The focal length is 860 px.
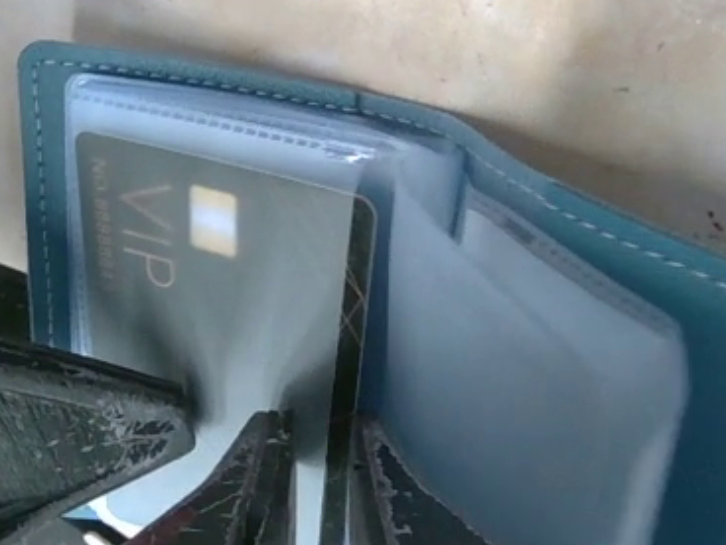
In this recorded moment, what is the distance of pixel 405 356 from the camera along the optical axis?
13.2 cm

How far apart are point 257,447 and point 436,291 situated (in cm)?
3.4

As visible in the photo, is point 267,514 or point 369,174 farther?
point 369,174

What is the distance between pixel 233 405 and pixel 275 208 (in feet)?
0.130

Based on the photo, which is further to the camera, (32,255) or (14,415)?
(32,255)

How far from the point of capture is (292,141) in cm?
12.8

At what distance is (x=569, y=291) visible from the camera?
10.7cm

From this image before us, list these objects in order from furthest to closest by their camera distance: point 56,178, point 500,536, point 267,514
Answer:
point 56,178, point 500,536, point 267,514

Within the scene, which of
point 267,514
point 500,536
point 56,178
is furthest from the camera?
point 56,178

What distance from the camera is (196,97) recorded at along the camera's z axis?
0.446ft

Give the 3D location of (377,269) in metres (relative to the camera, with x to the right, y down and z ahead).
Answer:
(0.002, 0.000, 0.130)

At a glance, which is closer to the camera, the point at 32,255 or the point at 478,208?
the point at 478,208

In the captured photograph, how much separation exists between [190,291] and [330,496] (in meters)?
0.043

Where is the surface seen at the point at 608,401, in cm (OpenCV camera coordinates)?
(3.0, 1.6, 10.6)

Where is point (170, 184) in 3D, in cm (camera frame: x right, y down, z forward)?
(-3.1, -1.4, 13.9)

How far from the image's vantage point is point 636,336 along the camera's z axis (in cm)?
10.3

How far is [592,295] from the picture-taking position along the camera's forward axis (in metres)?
0.106

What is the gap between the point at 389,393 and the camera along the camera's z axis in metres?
0.137

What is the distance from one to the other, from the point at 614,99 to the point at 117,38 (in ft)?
0.297

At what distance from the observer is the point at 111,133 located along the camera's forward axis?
141 mm

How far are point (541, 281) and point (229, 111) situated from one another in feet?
0.180

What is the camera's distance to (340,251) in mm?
131
